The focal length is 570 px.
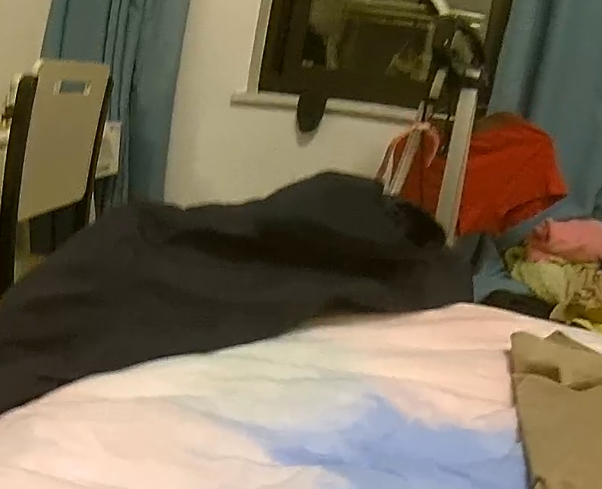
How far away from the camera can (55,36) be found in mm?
1660

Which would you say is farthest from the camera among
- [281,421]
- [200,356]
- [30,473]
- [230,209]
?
[230,209]

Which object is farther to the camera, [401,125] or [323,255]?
[401,125]

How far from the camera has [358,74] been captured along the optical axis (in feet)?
5.521

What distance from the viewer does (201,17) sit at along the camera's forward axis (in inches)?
66.36

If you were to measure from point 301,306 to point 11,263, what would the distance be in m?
0.874

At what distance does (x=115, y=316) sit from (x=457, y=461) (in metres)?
0.284

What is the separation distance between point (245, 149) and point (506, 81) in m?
0.788

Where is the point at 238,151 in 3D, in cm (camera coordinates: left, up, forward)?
(19.7, 29.2, 174.2)

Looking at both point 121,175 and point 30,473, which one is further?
point 121,175

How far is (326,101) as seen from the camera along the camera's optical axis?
1.648 meters

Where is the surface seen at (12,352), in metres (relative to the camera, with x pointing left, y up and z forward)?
(0.245, -0.075, 0.425)

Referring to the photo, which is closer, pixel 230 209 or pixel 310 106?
pixel 230 209

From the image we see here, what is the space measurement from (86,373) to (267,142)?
1.361 meters

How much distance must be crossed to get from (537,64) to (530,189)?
445 mm

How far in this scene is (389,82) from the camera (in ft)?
5.414

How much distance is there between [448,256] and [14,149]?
0.884 m

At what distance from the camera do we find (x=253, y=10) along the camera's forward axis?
5.436 ft

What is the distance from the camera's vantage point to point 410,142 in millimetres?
1157

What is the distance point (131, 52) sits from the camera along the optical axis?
165.7 centimetres

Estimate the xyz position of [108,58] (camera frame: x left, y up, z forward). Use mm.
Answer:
(615, 605, 1649)

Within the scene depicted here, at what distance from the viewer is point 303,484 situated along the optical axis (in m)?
0.313

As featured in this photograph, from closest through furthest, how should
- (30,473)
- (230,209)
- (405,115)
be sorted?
(30,473) < (230,209) < (405,115)
